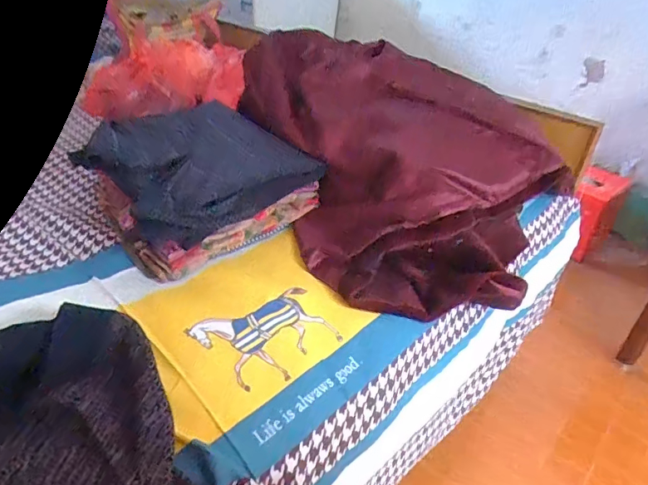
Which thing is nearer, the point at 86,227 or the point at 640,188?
the point at 86,227

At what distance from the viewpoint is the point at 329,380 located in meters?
0.59

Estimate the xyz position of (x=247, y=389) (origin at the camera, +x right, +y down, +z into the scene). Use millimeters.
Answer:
(-90, 172, 562)

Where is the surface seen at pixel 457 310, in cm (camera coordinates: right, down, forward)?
(20.5, 10.4, 73.6)

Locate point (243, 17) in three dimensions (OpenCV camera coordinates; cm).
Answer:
(-28.1, -78.1, 165.5)

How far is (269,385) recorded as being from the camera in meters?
0.57

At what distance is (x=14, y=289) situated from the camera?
64.7 cm

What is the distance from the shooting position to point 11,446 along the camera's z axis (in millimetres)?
437

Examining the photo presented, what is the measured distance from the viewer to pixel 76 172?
920 millimetres

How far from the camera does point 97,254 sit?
728 mm

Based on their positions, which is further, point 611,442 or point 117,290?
point 611,442

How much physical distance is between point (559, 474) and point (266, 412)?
822mm

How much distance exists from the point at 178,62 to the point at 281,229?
1.814ft

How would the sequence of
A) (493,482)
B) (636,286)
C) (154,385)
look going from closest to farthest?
(154,385) < (493,482) < (636,286)

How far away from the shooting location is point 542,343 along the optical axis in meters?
1.31

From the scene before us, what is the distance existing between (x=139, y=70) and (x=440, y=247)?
779mm

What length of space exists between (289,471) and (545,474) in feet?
2.54

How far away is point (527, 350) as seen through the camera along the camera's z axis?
4.219ft

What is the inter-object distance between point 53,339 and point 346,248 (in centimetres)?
39.7

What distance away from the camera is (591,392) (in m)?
1.23

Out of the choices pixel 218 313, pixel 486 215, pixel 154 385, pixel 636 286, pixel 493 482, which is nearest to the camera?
pixel 154 385

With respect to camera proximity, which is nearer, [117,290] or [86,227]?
[117,290]

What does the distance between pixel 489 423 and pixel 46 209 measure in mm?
1040
